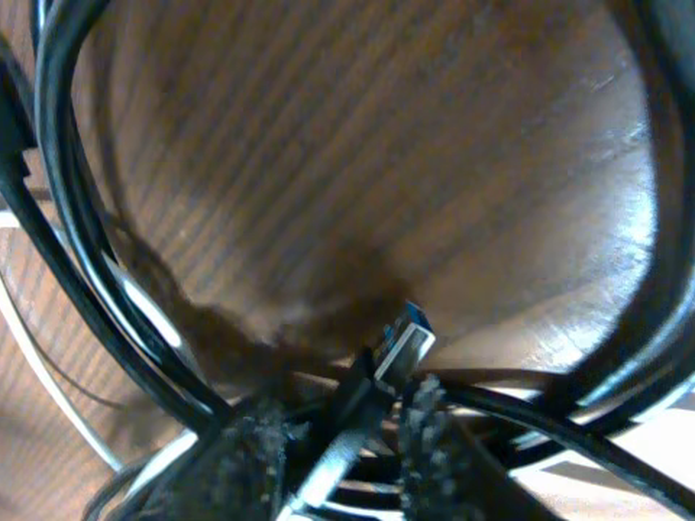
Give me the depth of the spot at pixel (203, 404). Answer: From the lens, the spot at pixel (203, 404) is about 10.7 cm away.
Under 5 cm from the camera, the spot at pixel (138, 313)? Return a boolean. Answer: false
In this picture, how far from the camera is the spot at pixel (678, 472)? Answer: The distance from the camera to the spot at pixel (678, 472) comes out to 9.0 cm.
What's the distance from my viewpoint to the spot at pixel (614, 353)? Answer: From the viewpoint of this photo, the spot at pixel (614, 353) is 8.2 cm away.
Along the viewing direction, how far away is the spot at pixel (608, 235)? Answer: The estimated depth of the spot at pixel (608, 235) from the camera is 7.2 cm.
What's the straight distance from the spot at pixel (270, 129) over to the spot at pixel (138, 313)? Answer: Measured in 3D, the distance from the spot at pixel (270, 129) to the spot at pixel (138, 313) is 5.2 cm.
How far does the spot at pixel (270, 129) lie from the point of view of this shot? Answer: The spot at pixel (270, 129) has a depth from the camera of 8.0 cm.
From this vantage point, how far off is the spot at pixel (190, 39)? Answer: The camera sees the spot at pixel (190, 39) at a depth of 7.6 cm.
